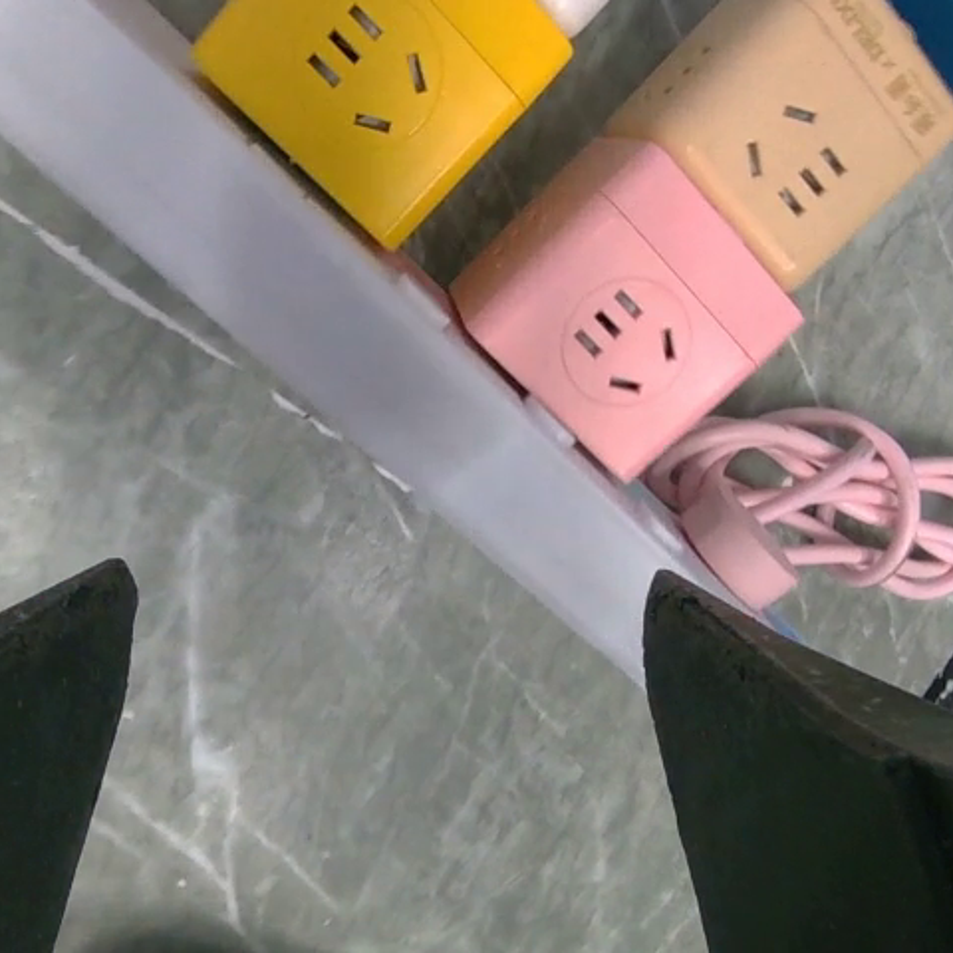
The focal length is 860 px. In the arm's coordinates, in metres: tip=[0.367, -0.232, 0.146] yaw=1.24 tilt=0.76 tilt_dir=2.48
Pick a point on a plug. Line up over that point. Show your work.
Plug: pixel (380, 84)
Where the gripper would land: (284, 466)
Error right in the image ≈ 0.010 m
Error up in the image ≈ 0.093 m
Image right, in the arm's axes = (cos(yaw), sin(yaw)) = (cos(1.24), sin(1.24)) = (0.325, 0.946)
Image up, in the arm's axes = (-sin(yaw), cos(yaw)) = (-0.946, 0.325)
Move = error right × image right + error up × image up = 0.010 × (0.325, 0.946) + 0.093 × (-0.946, 0.325) = (-0.085, 0.040) m
New position = tip + move = (0.367, -0.232) + (-0.085, 0.040) = (0.282, -0.192) m
Distance to move = √((-0.085)² + 0.040²) = 0.094 m
Lined up already (within 0.02 m)? 0.094 ≥ 0.02, so no
